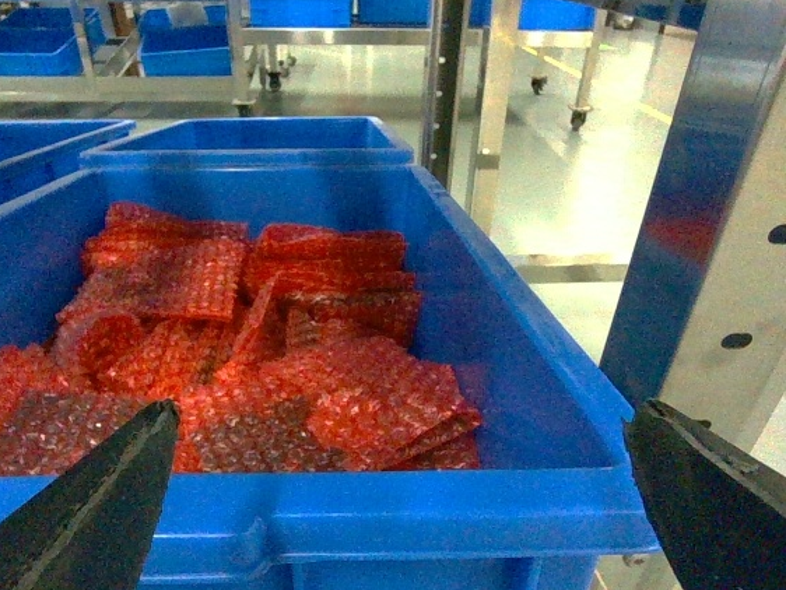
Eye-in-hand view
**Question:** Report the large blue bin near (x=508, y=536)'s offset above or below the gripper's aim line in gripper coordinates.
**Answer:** In the gripper's own frame, the vertical correction needed to align with the large blue bin near (x=508, y=536) is 0.055 metres down.

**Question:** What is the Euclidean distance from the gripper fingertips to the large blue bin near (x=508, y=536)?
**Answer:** About 0.065 metres from the large blue bin near (x=508, y=536).

